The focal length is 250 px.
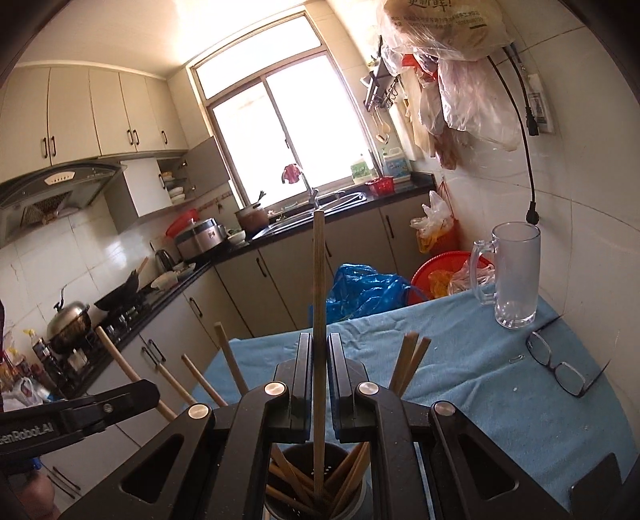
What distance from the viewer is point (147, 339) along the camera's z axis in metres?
0.898

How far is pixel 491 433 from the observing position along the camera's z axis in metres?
0.179

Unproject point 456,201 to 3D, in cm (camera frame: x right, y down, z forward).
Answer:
(61.9, -32.7, 91.6)

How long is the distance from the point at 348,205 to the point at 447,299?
994 millimetres

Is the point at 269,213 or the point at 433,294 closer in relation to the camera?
the point at 433,294

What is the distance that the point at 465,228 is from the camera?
0.910 m

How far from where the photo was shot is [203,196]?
6.175 feet

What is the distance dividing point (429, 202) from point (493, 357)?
3.635 ft

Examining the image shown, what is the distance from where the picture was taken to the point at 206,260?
5.051ft

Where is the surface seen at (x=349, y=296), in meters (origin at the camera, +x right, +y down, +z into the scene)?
(0.116, 0.069, 0.848)

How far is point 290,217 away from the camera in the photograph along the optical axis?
1775mm

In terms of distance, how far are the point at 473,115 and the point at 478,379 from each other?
520 mm

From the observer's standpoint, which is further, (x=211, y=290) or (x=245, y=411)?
(x=211, y=290)

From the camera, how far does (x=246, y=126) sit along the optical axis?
170.8 centimetres

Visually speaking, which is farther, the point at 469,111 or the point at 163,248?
the point at 163,248

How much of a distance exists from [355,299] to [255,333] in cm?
114.5

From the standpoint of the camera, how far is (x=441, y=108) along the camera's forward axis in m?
0.553
